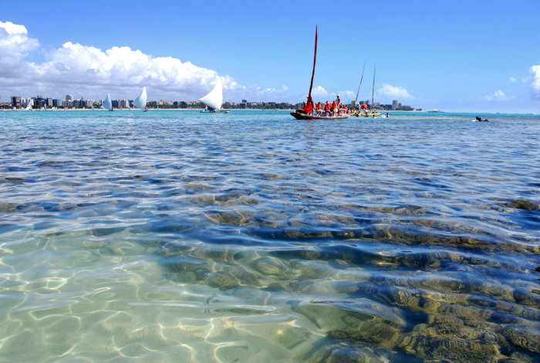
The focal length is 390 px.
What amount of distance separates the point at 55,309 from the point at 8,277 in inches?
37.6

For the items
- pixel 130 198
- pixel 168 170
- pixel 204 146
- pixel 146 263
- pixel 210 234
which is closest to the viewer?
pixel 146 263

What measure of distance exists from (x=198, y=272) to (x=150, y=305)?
75 centimetres

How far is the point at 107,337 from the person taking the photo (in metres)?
2.92

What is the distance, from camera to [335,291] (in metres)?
3.63

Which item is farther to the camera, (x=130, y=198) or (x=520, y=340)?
(x=130, y=198)

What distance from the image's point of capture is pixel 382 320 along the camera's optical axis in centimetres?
311

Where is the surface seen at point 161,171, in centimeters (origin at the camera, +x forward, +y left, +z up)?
(1012, 280, 27)

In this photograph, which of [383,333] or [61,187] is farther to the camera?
[61,187]

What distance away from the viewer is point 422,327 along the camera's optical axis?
303cm

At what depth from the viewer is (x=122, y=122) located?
1895 inches

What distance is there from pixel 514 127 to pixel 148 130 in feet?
138

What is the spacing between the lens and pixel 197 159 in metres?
12.7

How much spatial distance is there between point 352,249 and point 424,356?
6.45ft

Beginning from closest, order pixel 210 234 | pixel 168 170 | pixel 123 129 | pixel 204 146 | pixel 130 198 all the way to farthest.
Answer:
pixel 210 234 < pixel 130 198 < pixel 168 170 < pixel 204 146 < pixel 123 129

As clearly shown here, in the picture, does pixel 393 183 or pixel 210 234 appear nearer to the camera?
pixel 210 234

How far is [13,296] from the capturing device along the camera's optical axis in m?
3.47

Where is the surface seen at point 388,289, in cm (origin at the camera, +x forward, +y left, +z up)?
(363, -110, -100)

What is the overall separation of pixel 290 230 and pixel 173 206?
2214mm

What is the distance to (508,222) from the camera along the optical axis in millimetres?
5742

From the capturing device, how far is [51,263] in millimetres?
4180

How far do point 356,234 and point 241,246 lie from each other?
1534 millimetres

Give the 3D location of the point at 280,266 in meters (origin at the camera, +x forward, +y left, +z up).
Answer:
(4.16, -0.11, -0.90)
